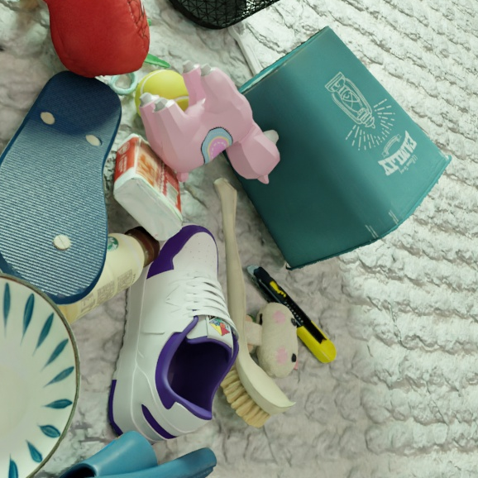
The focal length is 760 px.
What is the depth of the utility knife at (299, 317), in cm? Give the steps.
Opposite edges: (252, 265), (332, 361)
Physical size across the line of sight: about 15.3 cm
Size in pixels = sqrt((332 - 252)^2 + (361 - 265)^2) = 125 px
Distance from the camera = focal length * physical size / size in pixels = 760 * 15.3 / 125 = 93.0 cm
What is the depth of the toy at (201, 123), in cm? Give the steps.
Opposite edges: (184, 67), (266, 183)
Physical size across the line of sight: about 15.2 cm
Size in pixels = sqrt((266 - 184)^2 + (183 - 67)^2) = 142 px
Distance from the camera = focal length * physical size / size in pixels = 760 * 15.2 / 142 = 81.4 cm
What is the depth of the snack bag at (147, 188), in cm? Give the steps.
Opposite edges: (115, 155), (182, 224)
Physical size across the line of sight: about 9.9 cm
Size in pixels = sqrt((182 - 115)^2 + (224 - 155)^2) = 96 px
Distance from the camera = focal length * physical size / size in pixels = 760 * 9.9 / 96 = 78.4 cm
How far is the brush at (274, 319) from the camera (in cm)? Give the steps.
Opposite edges: (232, 186), (240, 417)
Physical size across the line of sight: about 25.3 cm
Size in pixels = sqrt((240 - 232)^2 + (417 - 186)^2) = 231 px
Distance from the camera = focal length * physical size / size in pixels = 760 * 25.3 / 231 = 83.2 cm
